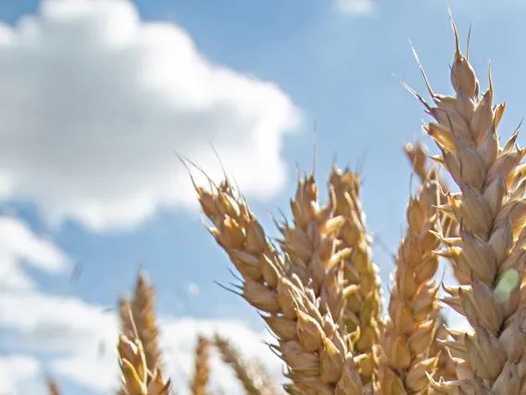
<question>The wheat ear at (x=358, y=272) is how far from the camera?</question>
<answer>34.9 cm.</answer>
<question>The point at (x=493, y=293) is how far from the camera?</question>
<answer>24.2 cm.</answer>
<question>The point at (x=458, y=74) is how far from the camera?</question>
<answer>26.3 cm.</answer>
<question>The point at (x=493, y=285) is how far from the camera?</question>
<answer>24.5 cm.</answer>
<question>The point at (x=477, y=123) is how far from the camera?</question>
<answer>25.4 cm.</answer>
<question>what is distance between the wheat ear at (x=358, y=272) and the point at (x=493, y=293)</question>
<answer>10.9 cm.</answer>
